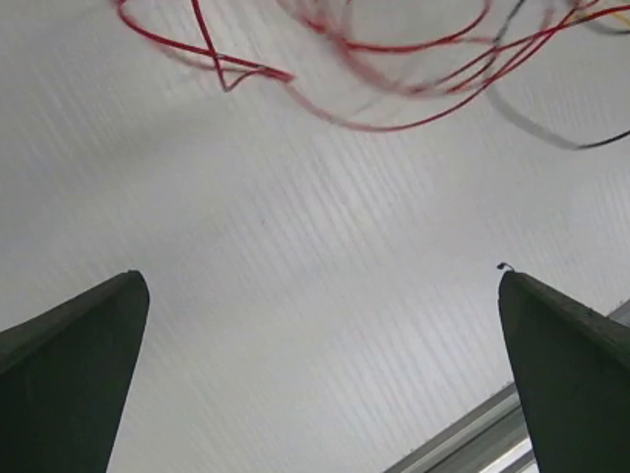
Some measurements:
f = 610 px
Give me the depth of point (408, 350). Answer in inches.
about 12.1 inches
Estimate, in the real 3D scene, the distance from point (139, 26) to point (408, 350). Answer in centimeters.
about 19.6 centimeters
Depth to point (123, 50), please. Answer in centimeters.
about 22.8 centimeters
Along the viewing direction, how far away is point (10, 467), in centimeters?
about 8.9 centimeters
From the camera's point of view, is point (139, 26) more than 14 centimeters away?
yes
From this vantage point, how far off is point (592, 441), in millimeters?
about 98 millimeters
